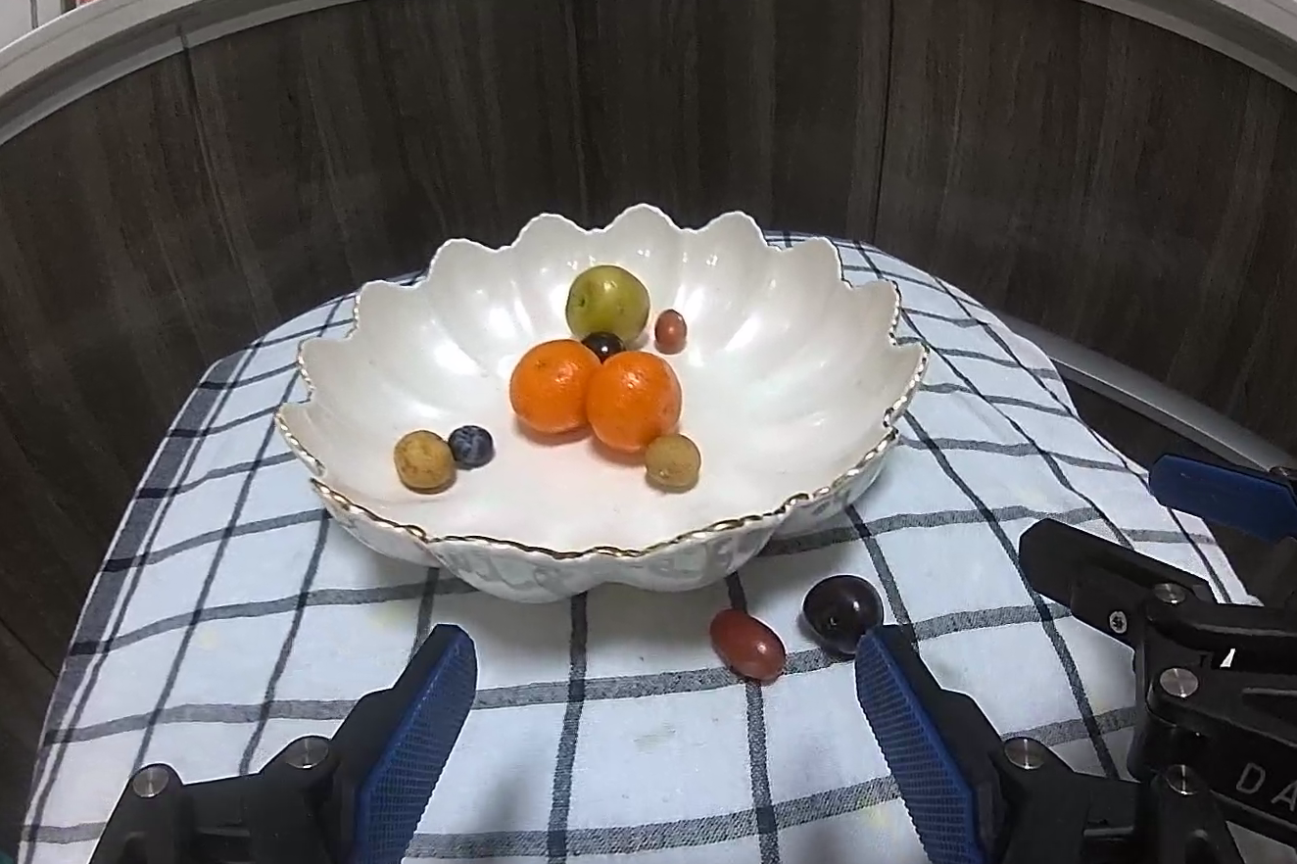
1. Were the white scalloped bowl at 399,355 exchanged with an item placed at the very middle of the picture, in which direction, right or left, would the item be carried?
left
2. A point further along the ray from the green fruit at 605,299 past the dark plum lies on which side of the dark plum, left or right?
right
3. Would taping a card over the right half of the image leave the white scalloped bowl at 399,355 mostly uncovered?
yes
4. After a 90-degree clockwise rotation of the image, is the dark plum positioned below or above the green fruit at 605,299?
below
5. In a Cartesian frame with y pointing up over the image, would subtracting the y of the green fruit at 605,299 from the y of the dark plum give a negative or positive number?
negative
